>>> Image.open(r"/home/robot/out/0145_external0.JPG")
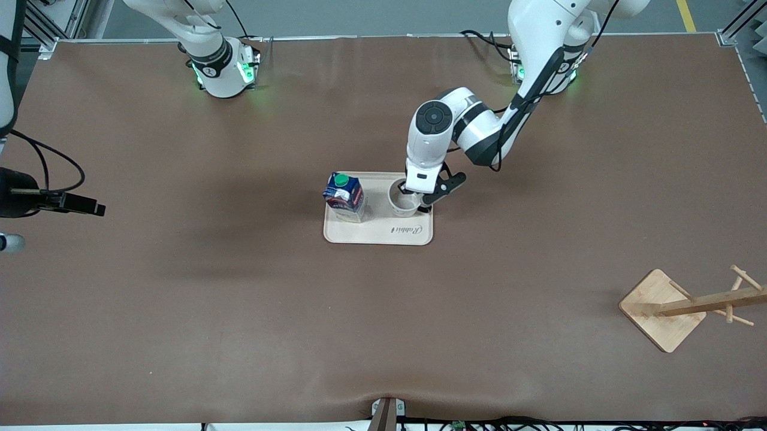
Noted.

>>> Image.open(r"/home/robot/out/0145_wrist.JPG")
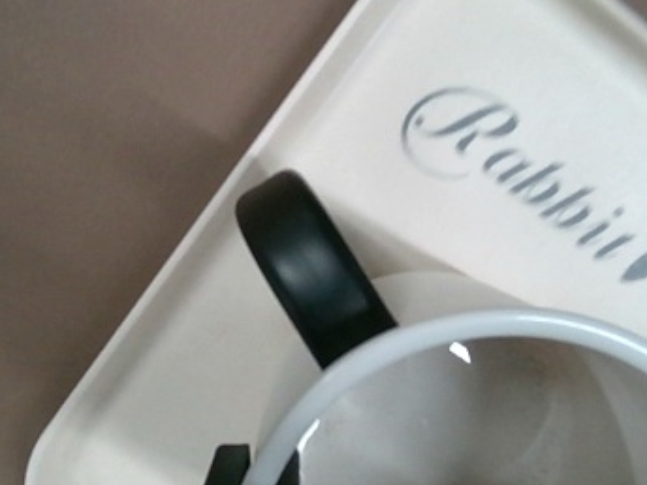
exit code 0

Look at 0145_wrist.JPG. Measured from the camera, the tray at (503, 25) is 20 cm away.
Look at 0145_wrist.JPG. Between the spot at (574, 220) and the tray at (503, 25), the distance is 6 cm.
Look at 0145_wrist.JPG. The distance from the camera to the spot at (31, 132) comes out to 20 cm.
